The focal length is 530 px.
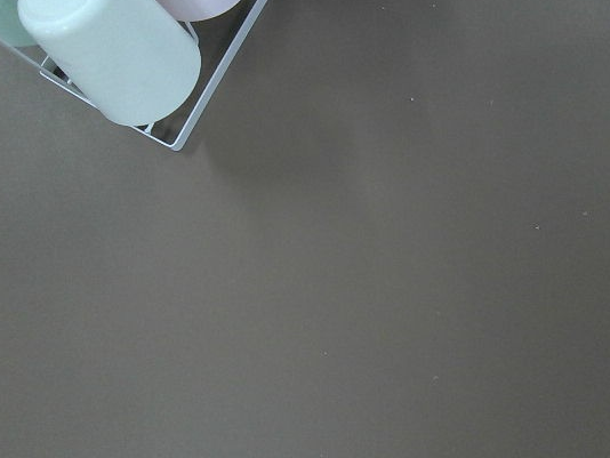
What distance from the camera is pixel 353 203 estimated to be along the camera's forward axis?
0.405m

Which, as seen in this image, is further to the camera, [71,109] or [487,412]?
[71,109]

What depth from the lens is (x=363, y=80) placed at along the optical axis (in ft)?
1.351

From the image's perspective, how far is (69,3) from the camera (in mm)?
264

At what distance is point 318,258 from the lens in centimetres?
40.5

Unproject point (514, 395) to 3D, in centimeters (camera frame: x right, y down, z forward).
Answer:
(15.0, 11.9, 37.9)

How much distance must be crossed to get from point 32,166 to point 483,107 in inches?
14.29

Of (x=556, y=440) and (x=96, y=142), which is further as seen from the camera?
(x=96, y=142)

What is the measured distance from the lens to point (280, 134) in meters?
0.416

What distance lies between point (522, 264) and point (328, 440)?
0.629 feet

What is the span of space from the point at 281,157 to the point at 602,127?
0.794 feet

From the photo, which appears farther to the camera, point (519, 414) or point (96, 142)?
point (96, 142)

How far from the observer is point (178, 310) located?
1.360ft

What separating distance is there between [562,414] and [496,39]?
0.281 metres

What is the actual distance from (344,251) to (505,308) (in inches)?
4.90

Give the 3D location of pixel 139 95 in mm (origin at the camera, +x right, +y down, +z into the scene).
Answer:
(-97, -78, 313)

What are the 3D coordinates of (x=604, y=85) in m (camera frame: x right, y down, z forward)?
(0.225, -0.108, 0.389)

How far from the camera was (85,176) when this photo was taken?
0.433 meters

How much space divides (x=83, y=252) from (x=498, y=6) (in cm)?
37.8

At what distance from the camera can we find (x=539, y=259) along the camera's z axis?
0.385m

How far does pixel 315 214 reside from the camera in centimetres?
40.8
